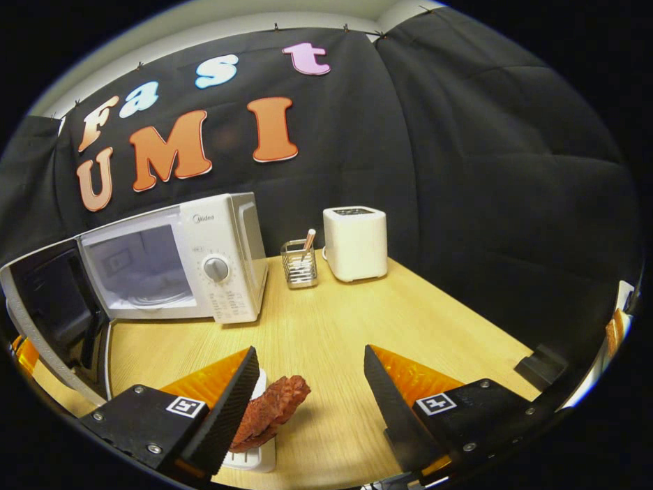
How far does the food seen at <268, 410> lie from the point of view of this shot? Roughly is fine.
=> approx. 5 in
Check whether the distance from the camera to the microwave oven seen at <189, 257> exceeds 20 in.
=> no
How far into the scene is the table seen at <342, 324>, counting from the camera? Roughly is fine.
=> approx. 13 in
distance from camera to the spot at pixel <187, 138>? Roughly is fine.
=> approx. 24 in
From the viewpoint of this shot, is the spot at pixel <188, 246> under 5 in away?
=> no
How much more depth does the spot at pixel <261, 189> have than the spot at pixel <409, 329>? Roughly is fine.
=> approx. 17 in
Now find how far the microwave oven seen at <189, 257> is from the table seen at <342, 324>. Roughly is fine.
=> approx. 11 in
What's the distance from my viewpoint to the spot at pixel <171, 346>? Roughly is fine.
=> approx. 11 in
